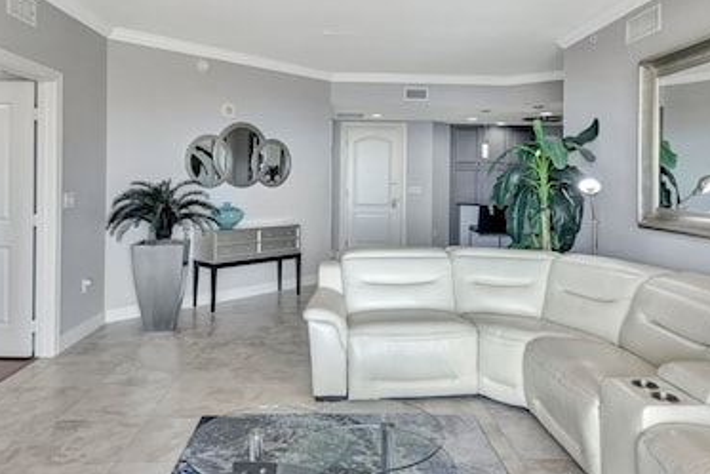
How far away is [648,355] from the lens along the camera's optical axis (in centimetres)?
279

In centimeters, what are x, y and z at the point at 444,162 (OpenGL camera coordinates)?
(144, 122, -893)

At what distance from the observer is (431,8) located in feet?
13.4

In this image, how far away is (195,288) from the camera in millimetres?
5587

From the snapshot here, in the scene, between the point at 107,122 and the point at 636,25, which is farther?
the point at 107,122

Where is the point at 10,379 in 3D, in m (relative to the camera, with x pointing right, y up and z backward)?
(-2.19, -0.89, -3.67)

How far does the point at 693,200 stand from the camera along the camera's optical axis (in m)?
3.18

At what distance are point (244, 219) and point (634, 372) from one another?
4.25m

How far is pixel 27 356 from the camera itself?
410cm

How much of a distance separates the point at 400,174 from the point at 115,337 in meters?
5.12

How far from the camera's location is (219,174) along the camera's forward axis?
18.8ft

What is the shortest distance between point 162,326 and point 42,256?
45.3 inches

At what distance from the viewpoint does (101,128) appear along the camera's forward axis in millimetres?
4789

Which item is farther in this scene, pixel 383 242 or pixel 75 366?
pixel 383 242

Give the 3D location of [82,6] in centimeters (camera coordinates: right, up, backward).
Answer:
(-205, 174, -406)

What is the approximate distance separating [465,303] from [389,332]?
2.42ft

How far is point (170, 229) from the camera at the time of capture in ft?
15.9

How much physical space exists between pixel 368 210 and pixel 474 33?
414 centimetres

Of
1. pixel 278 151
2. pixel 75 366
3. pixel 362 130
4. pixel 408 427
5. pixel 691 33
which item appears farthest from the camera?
pixel 362 130

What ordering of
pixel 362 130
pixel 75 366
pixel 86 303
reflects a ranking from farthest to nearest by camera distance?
pixel 362 130
pixel 86 303
pixel 75 366

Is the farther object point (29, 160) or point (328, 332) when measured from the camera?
point (29, 160)

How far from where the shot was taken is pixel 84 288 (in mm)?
4585

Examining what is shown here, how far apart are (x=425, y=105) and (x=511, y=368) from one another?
4376mm
